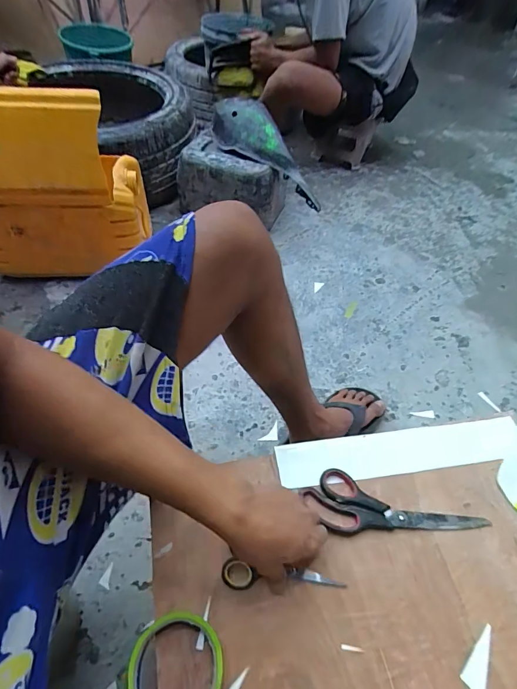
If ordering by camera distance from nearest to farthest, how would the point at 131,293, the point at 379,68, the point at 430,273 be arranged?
the point at 131,293, the point at 430,273, the point at 379,68

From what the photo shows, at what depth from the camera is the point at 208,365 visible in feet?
2.97

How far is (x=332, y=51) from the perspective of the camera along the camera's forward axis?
1.22 m

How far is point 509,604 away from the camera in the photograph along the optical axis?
43.4 centimetres

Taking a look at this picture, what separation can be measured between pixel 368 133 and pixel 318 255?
632 millimetres

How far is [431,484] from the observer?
517mm

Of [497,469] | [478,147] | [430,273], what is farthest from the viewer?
[478,147]

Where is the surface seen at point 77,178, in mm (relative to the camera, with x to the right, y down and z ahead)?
(-403, -370, 856)

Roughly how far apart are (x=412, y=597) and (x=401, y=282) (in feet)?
2.86

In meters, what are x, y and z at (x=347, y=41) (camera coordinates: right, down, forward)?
(0.292, -0.996, 1.261)

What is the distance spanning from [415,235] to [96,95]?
39.18 inches

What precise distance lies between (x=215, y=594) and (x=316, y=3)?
5.695 feet

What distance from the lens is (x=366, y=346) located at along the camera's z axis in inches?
38.21

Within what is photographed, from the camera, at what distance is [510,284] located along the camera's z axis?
1168 mm

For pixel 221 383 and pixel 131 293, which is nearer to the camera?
pixel 131 293

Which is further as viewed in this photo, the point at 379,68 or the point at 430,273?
the point at 379,68

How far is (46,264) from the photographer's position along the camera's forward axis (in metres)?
1.00

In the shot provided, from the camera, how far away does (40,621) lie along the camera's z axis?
31.0cm

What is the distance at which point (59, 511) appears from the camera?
351 millimetres

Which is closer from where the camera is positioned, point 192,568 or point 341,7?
point 192,568

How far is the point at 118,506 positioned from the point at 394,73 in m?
1.58

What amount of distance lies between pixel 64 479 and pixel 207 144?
112.3 cm

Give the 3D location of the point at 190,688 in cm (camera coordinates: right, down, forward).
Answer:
(-6.6, 33.7, 37.5)
